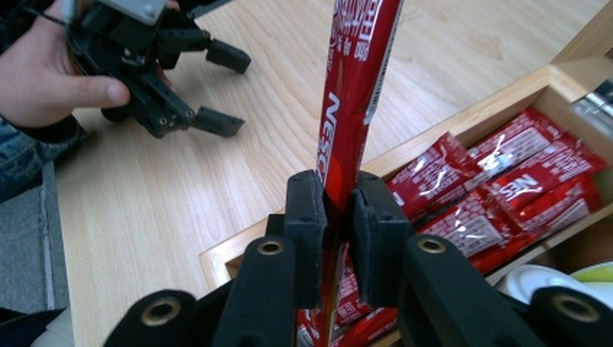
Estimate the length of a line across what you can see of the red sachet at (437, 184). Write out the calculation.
True size ≈ 2.8 cm
Opposite edges: (416, 158), (452, 202)
Apparent size = sqrt((452 - 416)^2 + (202 - 158)^2) = 57 px
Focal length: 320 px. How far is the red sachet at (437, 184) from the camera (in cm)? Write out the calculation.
Depth = focal length * true size / apparent size = 320 * 2.8 / 57 = 15.7 cm
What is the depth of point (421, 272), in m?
0.061
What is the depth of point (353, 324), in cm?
16.7
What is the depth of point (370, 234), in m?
0.075
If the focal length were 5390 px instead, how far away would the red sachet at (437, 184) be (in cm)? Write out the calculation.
Depth = focal length * true size / apparent size = 5390 * 2.8 / 57 = 264.8 cm
